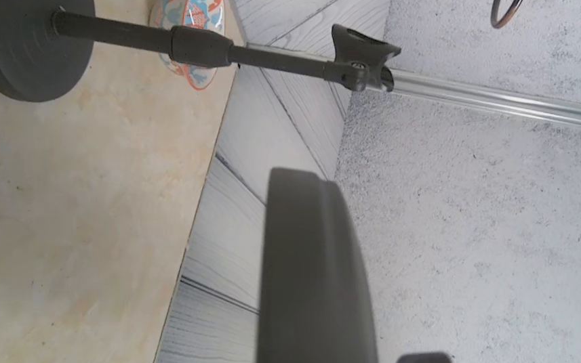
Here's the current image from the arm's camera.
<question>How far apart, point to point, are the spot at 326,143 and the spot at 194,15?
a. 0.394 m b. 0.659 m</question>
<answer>a</answer>
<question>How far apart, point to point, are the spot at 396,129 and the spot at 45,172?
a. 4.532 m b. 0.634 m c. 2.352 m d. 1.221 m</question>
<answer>b</answer>
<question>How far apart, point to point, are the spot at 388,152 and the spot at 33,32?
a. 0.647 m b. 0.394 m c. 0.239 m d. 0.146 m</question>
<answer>a</answer>
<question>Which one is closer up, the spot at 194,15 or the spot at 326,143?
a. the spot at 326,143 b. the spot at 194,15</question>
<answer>b</answer>
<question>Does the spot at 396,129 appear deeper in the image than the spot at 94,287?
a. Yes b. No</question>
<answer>a</answer>
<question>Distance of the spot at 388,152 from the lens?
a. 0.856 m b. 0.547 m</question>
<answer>a</answer>
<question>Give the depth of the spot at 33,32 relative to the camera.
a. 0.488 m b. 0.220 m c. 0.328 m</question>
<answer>c</answer>
